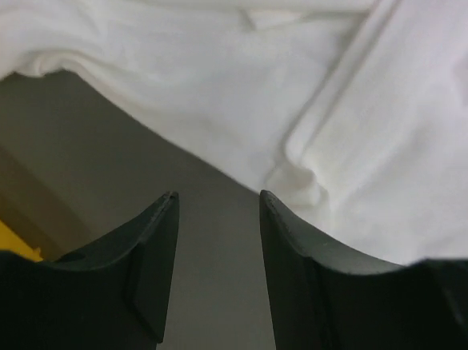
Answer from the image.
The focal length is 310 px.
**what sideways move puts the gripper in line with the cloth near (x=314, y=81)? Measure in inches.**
right: 2 inches

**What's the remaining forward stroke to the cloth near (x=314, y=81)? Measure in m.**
0.08 metres

